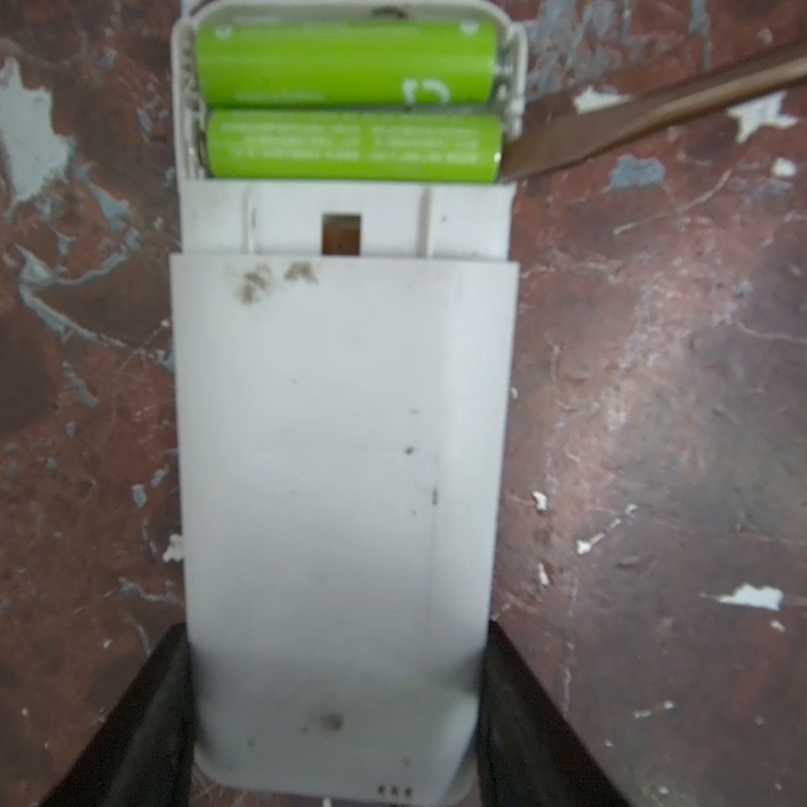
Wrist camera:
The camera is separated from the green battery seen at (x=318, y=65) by 3 in.
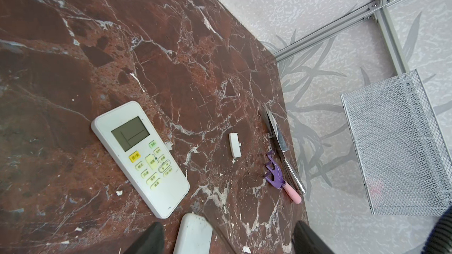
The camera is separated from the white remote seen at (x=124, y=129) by 8 in.
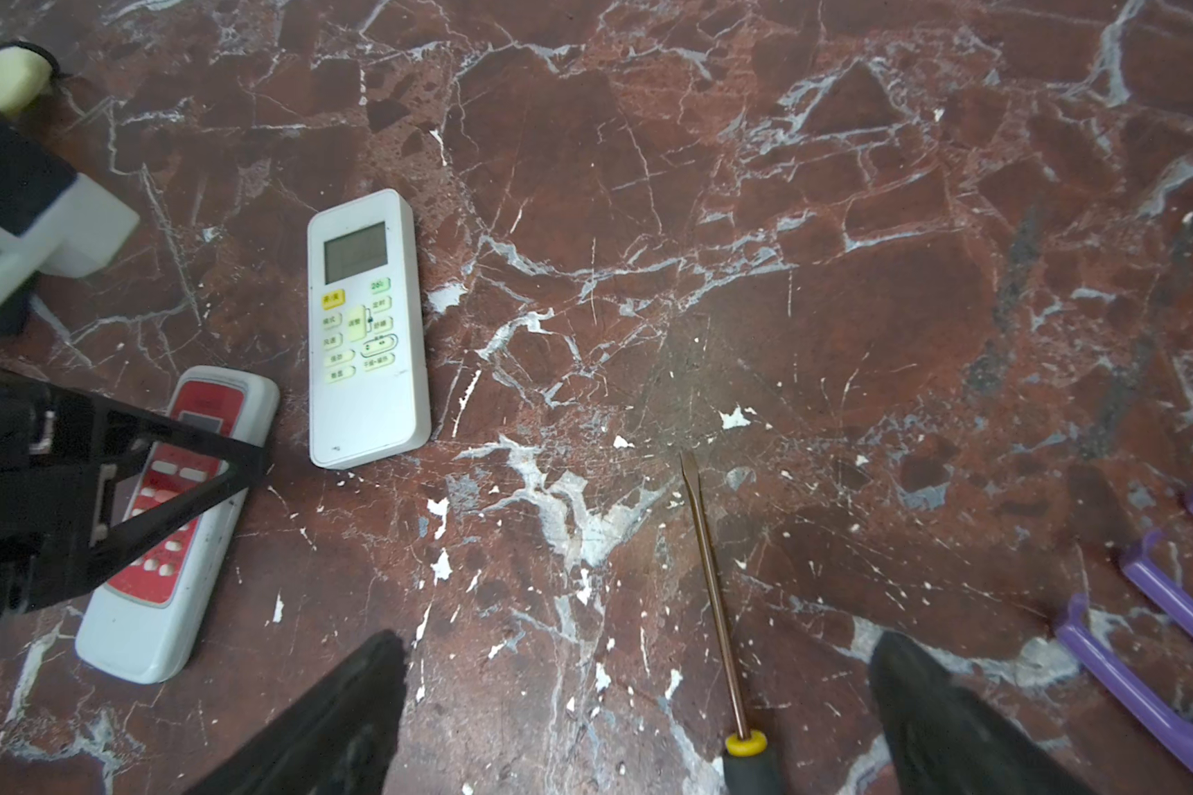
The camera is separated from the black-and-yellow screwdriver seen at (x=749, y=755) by 6 in.
